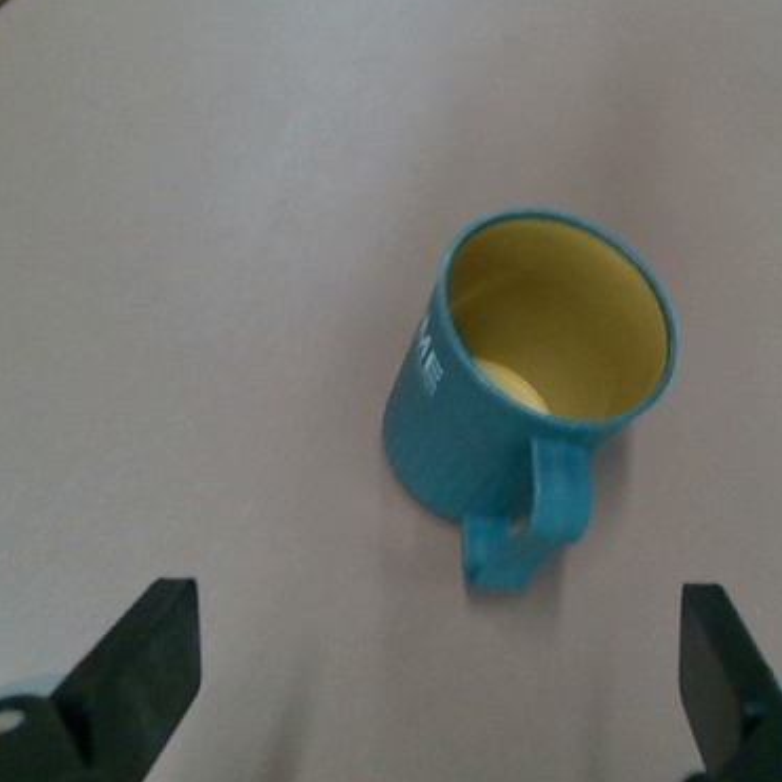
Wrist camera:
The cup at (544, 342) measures 6.7 cm across.
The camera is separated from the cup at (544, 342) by 31.4 cm.
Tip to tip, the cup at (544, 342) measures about 11.4 cm.
